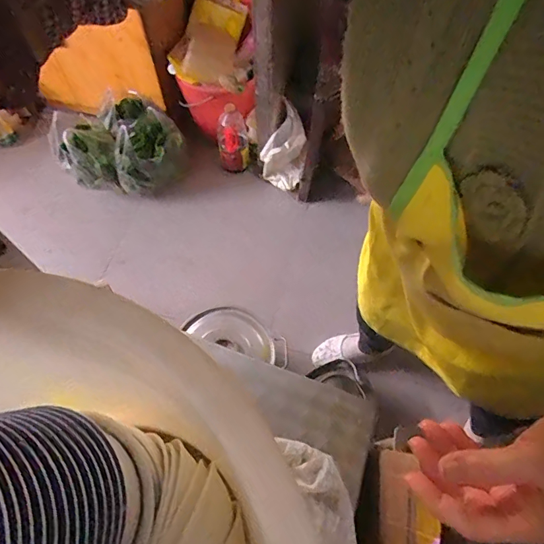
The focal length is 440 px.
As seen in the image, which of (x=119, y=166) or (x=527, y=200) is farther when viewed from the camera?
(x=119, y=166)

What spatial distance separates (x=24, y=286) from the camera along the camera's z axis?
0.748ft

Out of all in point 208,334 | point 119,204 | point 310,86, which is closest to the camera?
point 208,334

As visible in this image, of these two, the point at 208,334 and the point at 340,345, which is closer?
the point at 208,334

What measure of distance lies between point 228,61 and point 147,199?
1.931 ft

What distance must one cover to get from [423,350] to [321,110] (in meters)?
0.832

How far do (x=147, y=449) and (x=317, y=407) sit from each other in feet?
0.714

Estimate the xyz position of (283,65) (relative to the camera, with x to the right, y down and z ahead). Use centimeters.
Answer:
(3.8, -67.1, 141.5)

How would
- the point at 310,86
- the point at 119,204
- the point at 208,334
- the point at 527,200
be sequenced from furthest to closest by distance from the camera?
the point at 119,204 → the point at 310,86 → the point at 208,334 → the point at 527,200

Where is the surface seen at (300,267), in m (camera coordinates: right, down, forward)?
(0.106, -0.016, 1.639)

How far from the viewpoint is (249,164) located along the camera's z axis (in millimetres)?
1663

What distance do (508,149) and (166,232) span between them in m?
1.479

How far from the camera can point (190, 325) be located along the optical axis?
1.127 m

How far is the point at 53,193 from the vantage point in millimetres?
1519

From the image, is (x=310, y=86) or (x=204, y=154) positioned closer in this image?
(x=310, y=86)

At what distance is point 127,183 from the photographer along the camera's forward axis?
151.0cm

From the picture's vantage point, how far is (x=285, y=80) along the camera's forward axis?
1469 millimetres

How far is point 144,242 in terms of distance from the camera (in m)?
1.612

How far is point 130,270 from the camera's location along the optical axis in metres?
1.570

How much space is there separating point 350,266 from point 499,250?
1.339 meters

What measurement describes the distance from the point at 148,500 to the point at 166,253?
1.336 metres

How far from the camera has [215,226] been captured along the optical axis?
1670 mm

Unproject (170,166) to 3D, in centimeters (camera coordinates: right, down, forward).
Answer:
(-37.1, -38.3, 158.4)
